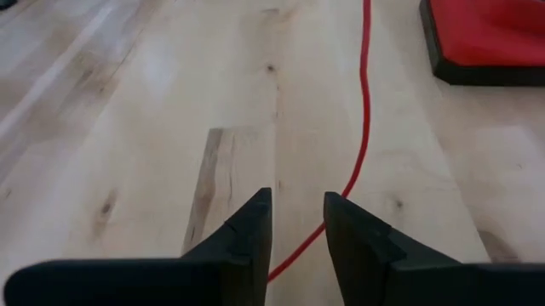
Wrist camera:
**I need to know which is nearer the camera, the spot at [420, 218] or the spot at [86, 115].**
the spot at [420, 218]

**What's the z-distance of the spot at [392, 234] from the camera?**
roughly 0.071 m

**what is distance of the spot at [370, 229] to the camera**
roughly 0.073 m

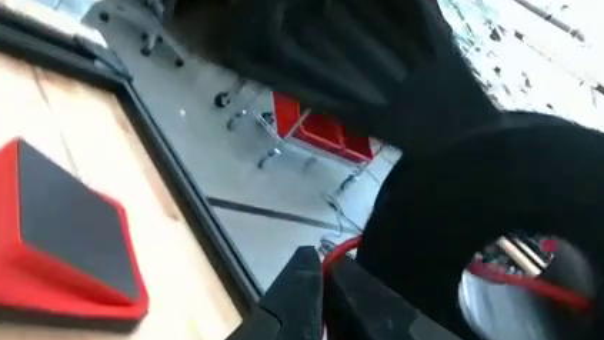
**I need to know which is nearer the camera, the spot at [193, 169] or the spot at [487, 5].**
the spot at [193, 169]

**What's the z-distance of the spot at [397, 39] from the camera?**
roughly 0.109 m

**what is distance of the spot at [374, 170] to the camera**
roughly 4.887 m

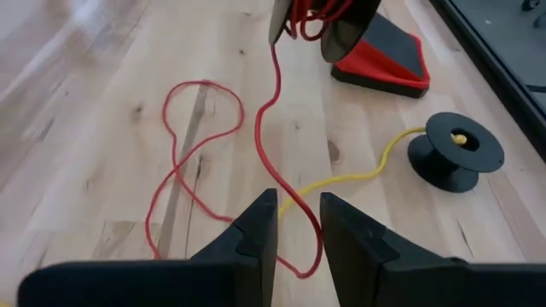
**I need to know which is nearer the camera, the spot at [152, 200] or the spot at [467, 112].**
the spot at [152, 200]

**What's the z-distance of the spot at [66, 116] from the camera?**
roughly 0.249 m

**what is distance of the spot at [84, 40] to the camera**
roughly 0.318 m

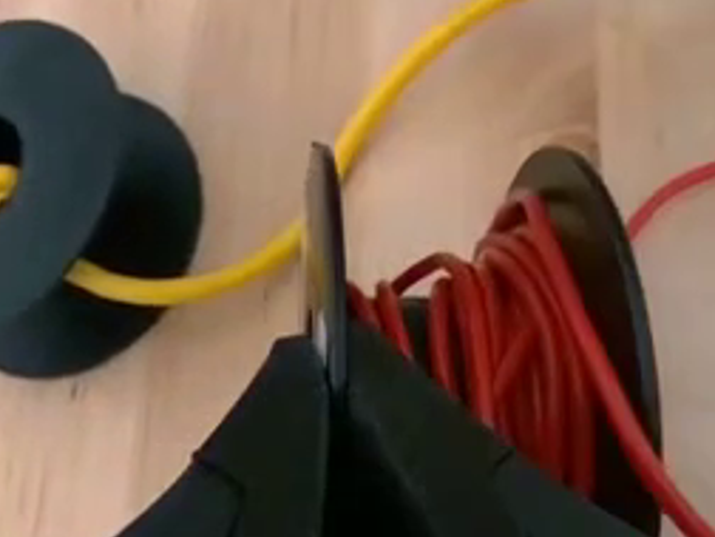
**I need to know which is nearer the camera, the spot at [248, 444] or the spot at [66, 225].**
the spot at [248, 444]

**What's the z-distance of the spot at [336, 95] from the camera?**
roughly 0.190 m

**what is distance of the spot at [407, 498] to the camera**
roughly 0.072 m

